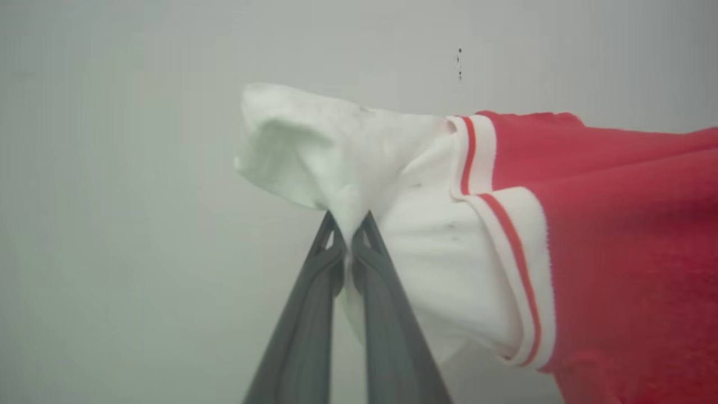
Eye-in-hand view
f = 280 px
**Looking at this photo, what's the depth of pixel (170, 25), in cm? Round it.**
31 cm

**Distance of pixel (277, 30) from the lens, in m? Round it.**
0.33 m

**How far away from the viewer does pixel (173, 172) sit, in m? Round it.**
0.35 m

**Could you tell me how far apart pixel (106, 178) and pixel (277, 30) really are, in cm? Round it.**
28 cm

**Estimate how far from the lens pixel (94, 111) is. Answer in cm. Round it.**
32 cm

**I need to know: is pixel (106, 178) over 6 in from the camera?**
yes

